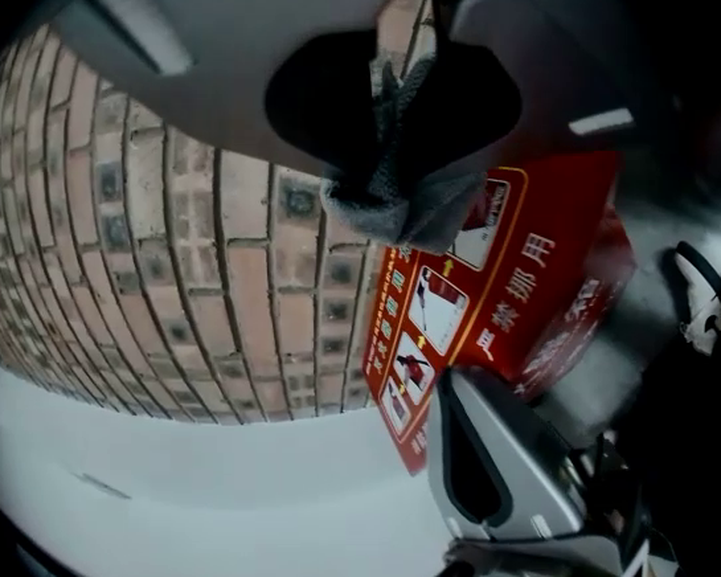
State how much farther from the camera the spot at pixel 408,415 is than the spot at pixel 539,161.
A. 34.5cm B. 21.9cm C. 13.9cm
C
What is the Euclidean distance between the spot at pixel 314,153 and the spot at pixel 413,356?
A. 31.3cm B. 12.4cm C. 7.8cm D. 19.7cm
D
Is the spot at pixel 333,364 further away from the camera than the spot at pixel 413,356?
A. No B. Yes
B
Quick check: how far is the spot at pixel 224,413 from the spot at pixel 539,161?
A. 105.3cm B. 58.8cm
B
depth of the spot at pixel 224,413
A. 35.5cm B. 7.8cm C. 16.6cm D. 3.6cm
A
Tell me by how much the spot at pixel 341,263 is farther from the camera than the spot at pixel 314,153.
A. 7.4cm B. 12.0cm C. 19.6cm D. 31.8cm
C
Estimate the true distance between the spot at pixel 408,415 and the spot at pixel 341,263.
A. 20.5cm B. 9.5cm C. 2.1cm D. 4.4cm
A
